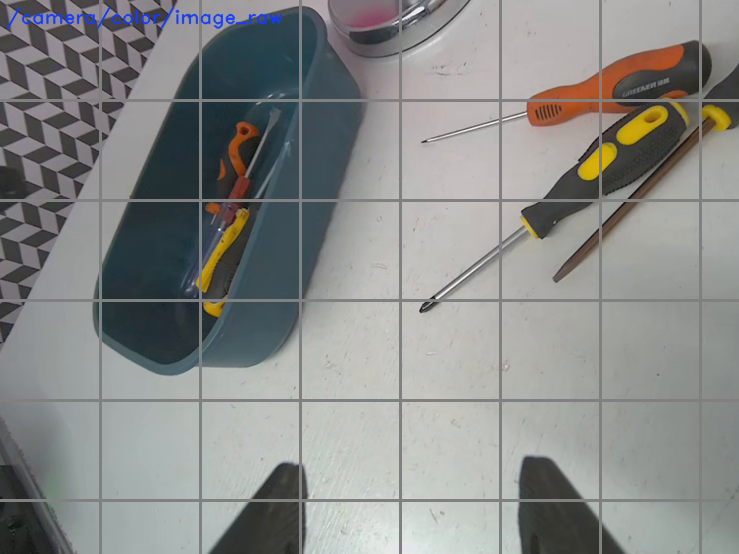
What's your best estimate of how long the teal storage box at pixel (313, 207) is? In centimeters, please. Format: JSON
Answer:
{"value_cm": 23.5}
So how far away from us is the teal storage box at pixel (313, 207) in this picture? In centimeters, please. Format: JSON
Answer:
{"value_cm": 27.4}
